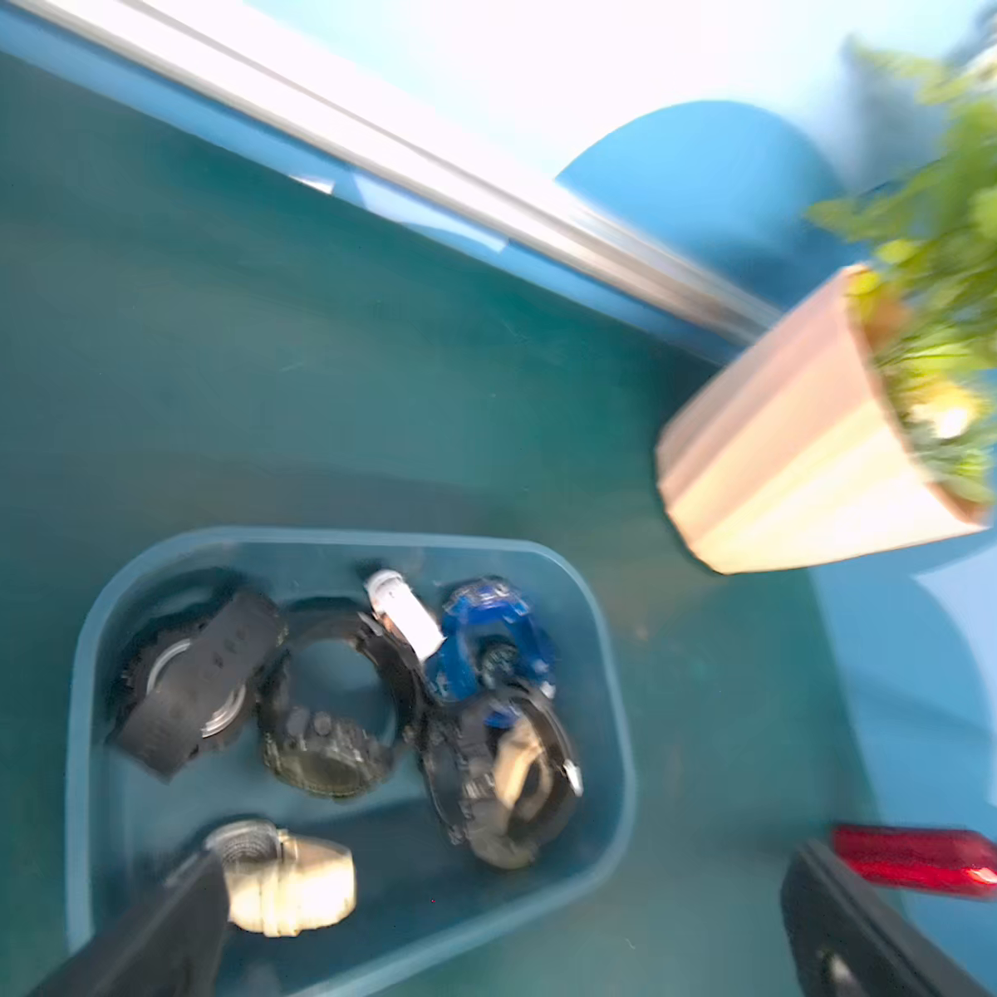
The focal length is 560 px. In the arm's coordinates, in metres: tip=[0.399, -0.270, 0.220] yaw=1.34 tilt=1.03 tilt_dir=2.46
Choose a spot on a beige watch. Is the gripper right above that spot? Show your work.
Beige watch: pixel (292, 882)
Where the gripper would land: (240, 807)
Error right in the image ≈ 0.009 m
Error up in the image ≈ -0.022 m
Image right, in the arm's axes = (cos(yaw), sin(yaw)) = (cos(1.34), sin(1.34)) = (0.229, 0.973)
Image up, in the arm's axes = (-sin(yaw), cos(yaw)) = (-0.973, 0.229)
Move = error right × image right + error up × image up = 0.009 × (0.229, 0.973) + (-0.022) × (-0.973, 0.229) = (0.023, 0.004) m
Goal = tip + move = (0.399, -0.270) + (0.023, 0.004) = (0.422, -0.266) m
Length of the move = √(0.023² + 0.004²) = 0.023 m
Lined up (within 0.02 m)? 0.023 ≥ 0.02, so no
